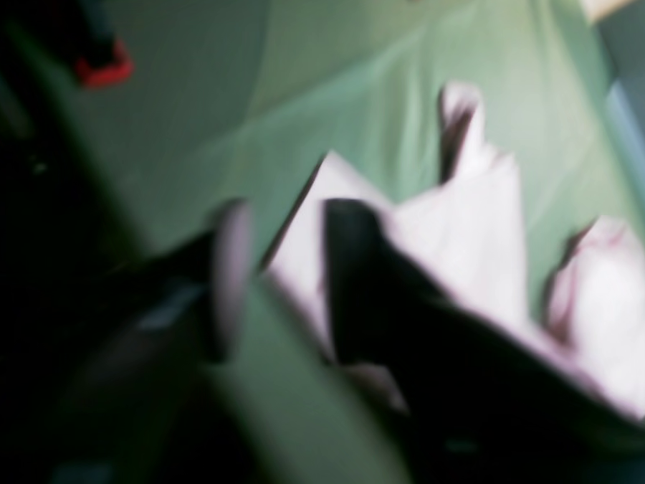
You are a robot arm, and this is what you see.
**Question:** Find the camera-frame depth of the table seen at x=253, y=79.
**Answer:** 0.296m.

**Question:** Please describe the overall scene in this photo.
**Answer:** Pale pinkish-white fabric lies on a green, slightly creased surface, with part of it bunched up at the right. Dark, blurred gripper fingers extend into the view from the bottom. The area at the left is very dark, with a small red object near the upper left corner.

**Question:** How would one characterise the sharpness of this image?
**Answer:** The image is noticeably blurred, particularly around the dark gripper in the foreground.

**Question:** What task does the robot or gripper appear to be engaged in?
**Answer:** Handling or folding cloth

